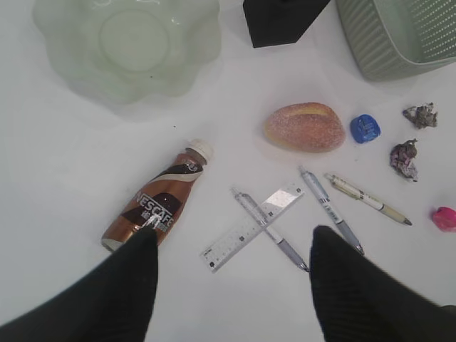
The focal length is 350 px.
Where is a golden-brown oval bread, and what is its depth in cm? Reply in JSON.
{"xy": [308, 127], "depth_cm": 44.3}
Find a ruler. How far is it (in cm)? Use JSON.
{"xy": [216, 256], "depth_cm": 44.6}
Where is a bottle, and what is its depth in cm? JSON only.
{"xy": [157, 206], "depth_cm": 38.7}
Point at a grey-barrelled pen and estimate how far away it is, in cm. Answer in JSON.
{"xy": [244, 199], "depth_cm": 46.2}
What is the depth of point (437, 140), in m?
0.559
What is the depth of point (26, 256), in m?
0.399
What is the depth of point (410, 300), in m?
0.075
